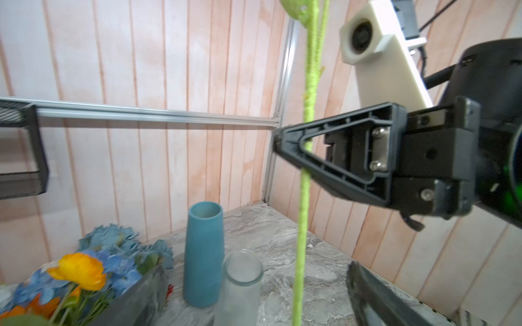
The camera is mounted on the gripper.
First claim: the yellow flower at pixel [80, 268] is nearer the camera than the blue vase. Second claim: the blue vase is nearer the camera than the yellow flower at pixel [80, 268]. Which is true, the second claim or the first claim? The first claim.
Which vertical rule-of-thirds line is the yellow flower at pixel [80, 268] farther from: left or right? Right.
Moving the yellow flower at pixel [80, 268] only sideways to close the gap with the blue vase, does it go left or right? Right.
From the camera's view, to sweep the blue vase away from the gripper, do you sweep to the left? Yes.
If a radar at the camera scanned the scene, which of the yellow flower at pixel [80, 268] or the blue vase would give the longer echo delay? The blue vase.
